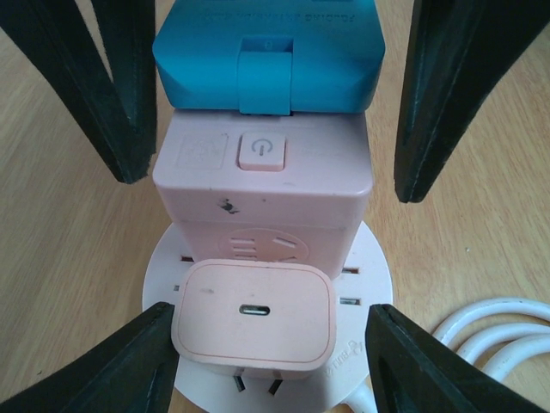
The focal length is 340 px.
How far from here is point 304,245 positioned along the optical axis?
0.351ft

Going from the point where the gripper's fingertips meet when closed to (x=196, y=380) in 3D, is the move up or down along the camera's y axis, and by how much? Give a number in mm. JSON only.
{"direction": "down", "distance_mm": 28}

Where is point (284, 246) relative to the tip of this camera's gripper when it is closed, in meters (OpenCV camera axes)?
(0.003, -0.020, 0.013)

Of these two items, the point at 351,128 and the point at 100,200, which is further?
the point at 100,200

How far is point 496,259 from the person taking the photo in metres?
0.169

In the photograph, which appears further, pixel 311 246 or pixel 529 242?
pixel 529 242

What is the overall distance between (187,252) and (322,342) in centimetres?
7.8

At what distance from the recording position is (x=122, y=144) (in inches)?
3.65

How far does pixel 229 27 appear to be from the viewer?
9.6 centimetres

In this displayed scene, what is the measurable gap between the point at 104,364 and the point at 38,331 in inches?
4.89

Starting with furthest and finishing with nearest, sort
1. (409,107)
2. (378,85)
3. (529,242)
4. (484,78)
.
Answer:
(378,85)
(529,242)
(409,107)
(484,78)

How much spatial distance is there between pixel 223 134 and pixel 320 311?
5.5cm

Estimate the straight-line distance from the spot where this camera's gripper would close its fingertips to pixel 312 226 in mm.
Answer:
29

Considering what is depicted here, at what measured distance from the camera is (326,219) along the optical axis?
94mm

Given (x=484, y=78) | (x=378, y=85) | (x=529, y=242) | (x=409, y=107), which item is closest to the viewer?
(x=484, y=78)

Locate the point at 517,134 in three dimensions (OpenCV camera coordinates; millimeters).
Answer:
(156, -44, 212)

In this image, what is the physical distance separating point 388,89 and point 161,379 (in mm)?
225

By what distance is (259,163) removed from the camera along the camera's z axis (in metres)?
0.088

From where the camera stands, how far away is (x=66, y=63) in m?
0.074

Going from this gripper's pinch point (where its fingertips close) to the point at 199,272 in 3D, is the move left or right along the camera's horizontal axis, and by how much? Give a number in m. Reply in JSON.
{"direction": "left", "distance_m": 0.021}

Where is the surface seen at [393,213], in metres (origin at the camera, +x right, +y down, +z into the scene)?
(0.066, 0.005, 0.184)

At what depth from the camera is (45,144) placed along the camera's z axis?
0.214 m

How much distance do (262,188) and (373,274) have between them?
73mm

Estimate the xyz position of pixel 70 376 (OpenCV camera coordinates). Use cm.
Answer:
(-3.5, 3.0, 5.8)

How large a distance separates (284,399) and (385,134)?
0.539ft

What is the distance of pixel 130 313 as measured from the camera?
0.517 ft
